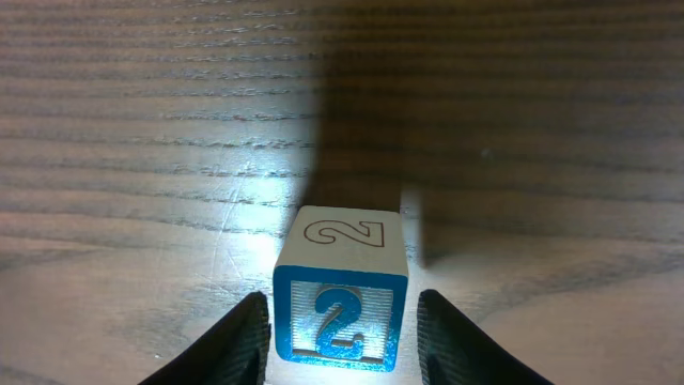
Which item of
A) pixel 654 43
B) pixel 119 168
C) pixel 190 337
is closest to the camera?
pixel 654 43

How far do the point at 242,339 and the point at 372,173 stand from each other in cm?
5.3

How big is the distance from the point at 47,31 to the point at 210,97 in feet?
0.15

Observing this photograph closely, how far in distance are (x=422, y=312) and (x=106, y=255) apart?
10.6 centimetres

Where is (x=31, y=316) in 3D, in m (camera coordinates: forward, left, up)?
(0.133, 0.119, -0.048)

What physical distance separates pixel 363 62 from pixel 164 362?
13.4 cm

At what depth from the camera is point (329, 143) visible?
0.313 ft

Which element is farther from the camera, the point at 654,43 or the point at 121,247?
the point at 121,247

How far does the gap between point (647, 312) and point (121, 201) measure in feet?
0.55

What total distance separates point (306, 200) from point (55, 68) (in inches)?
3.08

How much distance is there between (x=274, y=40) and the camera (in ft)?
0.28

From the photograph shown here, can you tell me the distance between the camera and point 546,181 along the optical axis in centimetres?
9.3

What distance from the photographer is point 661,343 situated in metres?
0.11

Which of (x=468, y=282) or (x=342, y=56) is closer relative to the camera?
(x=342, y=56)

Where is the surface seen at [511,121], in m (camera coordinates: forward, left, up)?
(0.088, -0.044, 0.018)

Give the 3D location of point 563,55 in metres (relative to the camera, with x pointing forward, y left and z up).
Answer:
(0.081, -0.053, 0.032)

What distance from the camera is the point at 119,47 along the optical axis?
0.298 feet

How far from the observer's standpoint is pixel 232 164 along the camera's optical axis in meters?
0.10

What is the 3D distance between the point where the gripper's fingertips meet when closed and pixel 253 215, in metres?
0.04

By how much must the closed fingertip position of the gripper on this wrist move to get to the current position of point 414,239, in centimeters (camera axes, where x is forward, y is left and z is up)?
(0.9, -2.3, 2.0)

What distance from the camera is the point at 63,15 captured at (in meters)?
0.09

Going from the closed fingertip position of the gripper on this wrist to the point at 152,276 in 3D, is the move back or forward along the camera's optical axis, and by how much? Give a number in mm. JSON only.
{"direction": "forward", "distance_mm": 25}

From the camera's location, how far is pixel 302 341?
0.271 feet

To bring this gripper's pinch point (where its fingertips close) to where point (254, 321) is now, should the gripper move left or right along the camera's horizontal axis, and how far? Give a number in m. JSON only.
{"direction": "left", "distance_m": 0.020}

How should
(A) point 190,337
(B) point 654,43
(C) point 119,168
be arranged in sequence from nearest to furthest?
1. (B) point 654,43
2. (C) point 119,168
3. (A) point 190,337

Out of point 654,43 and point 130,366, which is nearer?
point 654,43

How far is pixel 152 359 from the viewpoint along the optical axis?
0.14 m
